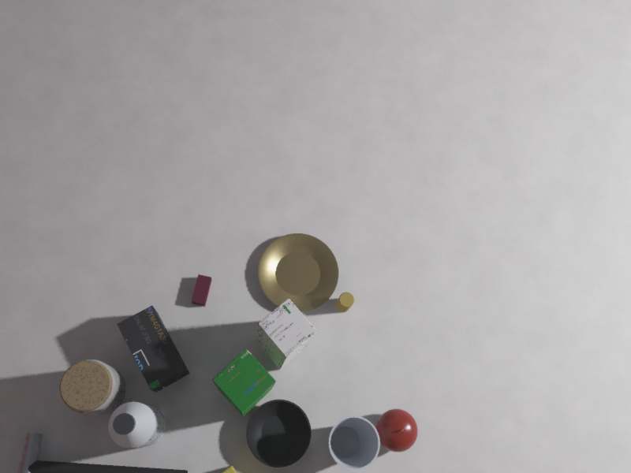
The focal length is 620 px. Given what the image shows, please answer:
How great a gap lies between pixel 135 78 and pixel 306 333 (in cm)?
68.4

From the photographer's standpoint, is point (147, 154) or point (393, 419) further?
point (147, 154)

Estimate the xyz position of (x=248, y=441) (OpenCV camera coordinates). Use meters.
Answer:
(-0.115, 0.355, 1.072)

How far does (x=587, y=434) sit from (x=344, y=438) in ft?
1.53

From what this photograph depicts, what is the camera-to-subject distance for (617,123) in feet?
4.58

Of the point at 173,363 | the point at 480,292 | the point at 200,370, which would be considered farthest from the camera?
the point at 480,292

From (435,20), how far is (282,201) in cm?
57.4

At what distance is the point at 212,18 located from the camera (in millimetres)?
1365

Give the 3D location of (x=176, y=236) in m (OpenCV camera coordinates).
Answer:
(-0.271, 0.001, 1.205)

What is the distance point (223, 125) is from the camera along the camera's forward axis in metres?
1.29

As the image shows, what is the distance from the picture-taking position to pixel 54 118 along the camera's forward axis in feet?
4.11

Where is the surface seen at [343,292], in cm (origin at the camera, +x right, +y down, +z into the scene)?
(5.2, 10.5, 115.3)

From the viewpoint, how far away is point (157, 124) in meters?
1.27

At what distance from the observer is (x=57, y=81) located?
127.9 cm

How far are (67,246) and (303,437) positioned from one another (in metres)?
0.57

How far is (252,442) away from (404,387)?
29.9cm

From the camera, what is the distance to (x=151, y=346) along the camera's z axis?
106.4 centimetres

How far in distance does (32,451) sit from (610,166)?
1274 mm

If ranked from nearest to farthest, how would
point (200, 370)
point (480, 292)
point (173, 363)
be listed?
1. point (173, 363)
2. point (200, 370)
3. point (480, 292)

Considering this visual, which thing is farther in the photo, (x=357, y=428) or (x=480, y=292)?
(x=480, y=292)

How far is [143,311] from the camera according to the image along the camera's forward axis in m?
1.08

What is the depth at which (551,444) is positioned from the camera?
3.808 ft
